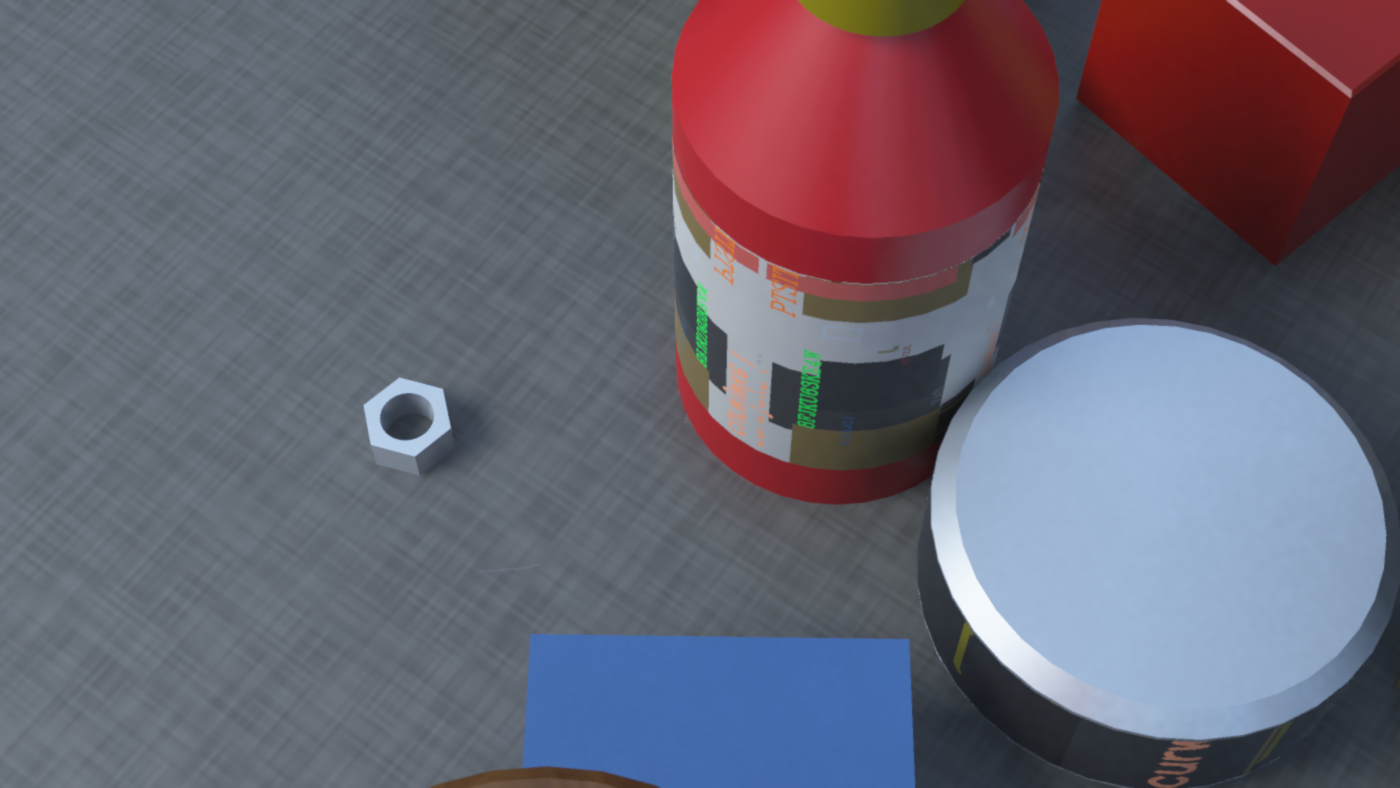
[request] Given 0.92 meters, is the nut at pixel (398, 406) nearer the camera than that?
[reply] yes
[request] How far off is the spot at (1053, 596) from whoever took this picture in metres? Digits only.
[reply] 0.353
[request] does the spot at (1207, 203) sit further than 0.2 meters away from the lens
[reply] yes
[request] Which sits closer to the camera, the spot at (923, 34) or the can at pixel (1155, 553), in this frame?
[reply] spot at (923, 34)
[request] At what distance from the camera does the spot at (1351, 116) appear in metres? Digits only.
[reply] 0.388
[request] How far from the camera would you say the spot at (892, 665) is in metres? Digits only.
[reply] 0.349
